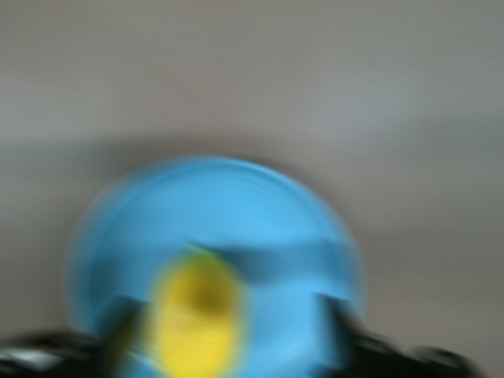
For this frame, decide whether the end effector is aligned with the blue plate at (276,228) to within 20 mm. no
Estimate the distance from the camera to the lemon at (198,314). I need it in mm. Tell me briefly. Roughly 173 mm.
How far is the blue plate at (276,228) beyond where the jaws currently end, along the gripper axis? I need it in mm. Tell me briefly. Estimated 63 mm.
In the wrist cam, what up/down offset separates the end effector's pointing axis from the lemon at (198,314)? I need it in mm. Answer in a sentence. It's 12 mm down.
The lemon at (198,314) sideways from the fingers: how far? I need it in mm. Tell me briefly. Best guess: 21 mm to the left.
